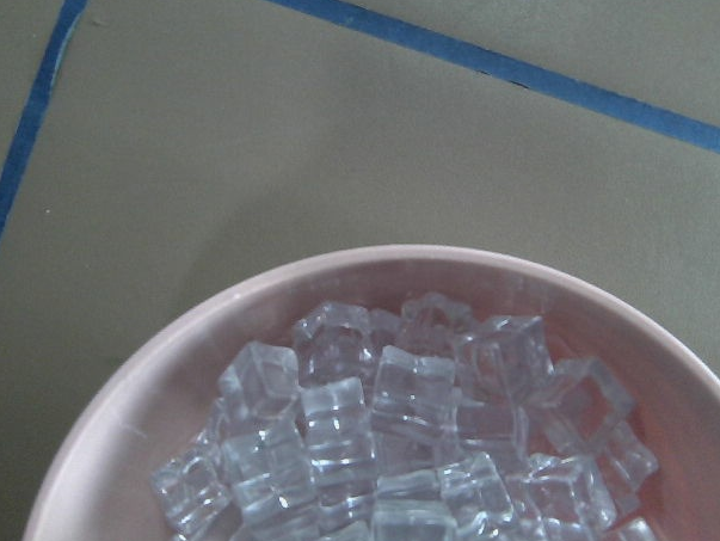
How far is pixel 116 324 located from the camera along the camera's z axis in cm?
23.6

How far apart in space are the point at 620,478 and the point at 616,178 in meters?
0.122

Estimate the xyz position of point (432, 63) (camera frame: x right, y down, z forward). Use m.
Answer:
(0.031, -0.088, 0.234)

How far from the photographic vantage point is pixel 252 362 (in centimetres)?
18.3

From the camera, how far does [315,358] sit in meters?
0.183

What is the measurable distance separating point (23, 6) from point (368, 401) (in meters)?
0.223

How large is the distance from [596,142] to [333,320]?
13.8cm

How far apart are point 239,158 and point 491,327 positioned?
0.129 meters

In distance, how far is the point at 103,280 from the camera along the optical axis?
0.775ft

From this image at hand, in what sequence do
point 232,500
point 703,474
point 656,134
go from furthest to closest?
point 656,134
point 232,500
point 703,474

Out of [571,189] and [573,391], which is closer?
[573,391]

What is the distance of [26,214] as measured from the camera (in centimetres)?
23.7

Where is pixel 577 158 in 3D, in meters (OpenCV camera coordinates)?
(0.092, -0.047, 0.233)

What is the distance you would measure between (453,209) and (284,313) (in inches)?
3.78

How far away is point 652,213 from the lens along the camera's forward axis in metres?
0.232

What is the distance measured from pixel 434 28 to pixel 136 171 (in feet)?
0.461

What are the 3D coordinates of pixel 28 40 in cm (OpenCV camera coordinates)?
(-14.3, -10.0, 23.7)

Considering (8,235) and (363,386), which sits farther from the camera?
(8,235)

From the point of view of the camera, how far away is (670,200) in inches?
9.13

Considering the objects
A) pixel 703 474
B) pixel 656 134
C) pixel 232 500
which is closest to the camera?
pixel 703 474

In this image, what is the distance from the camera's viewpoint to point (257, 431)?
182 millimetres

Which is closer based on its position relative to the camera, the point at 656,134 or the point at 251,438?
the point at 251,438

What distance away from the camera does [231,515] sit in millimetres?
187
